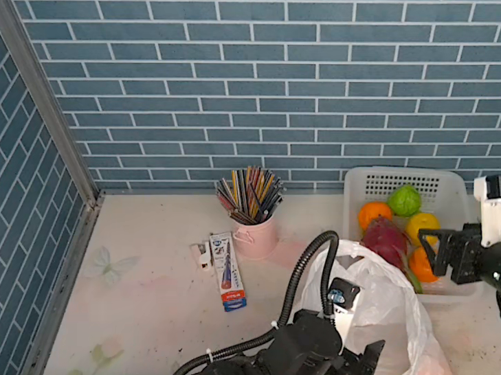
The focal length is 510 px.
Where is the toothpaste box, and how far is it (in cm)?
(227, 266), 107.9 cm
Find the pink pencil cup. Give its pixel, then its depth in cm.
(257, 241), 105.0 cm
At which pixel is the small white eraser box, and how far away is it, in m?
(202, 257), 1.084 m
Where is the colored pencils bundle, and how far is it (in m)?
(249, 195), 1.055 m
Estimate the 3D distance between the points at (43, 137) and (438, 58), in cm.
83.3
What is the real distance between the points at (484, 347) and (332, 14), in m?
0.69
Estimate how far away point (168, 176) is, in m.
1.24
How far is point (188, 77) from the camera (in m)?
1.03
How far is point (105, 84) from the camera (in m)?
1.04
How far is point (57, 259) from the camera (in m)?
1.13
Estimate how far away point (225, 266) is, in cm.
107.9
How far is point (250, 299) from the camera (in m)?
1.04
